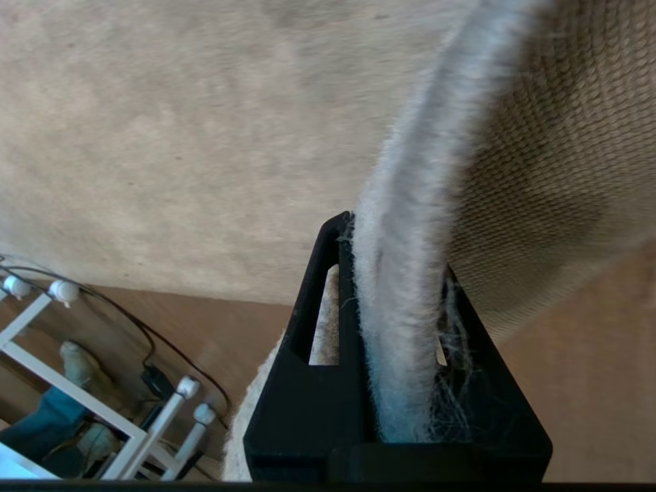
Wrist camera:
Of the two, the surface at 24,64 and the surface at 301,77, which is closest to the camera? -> Of the two, the surface at 24,64 and the surface at 301,77, the one nearest the camera is the surface at 301,77.
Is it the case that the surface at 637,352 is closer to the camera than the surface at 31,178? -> Yes
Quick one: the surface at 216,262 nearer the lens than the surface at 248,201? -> No
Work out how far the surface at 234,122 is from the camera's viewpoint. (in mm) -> The surface at 234,122 sits 370 mm from the camera.
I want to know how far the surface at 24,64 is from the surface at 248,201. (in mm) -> The estimated distance from the surface at 248,201 to the surface at 24,64 is 255 mm.
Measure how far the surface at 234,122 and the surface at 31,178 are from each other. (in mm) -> The real-world distance between the surface at 234,122 and the surface at 31,178 is approximately 398 mm.
